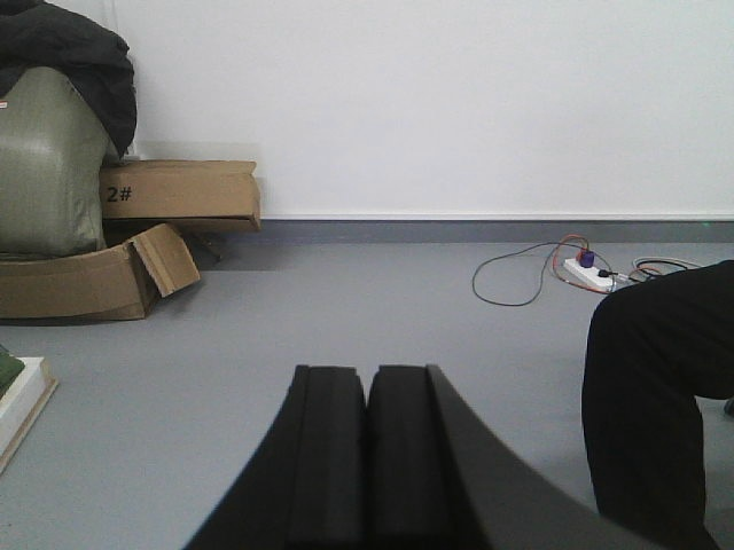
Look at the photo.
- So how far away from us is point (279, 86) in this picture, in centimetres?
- around 199.0 cm
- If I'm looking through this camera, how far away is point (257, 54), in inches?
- around 76.2 in
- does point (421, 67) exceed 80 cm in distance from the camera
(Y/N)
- Y
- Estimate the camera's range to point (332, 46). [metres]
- around 1.930 m
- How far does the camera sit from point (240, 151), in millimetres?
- around 2099 mm
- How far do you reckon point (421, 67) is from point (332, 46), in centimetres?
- around 31.5 cm
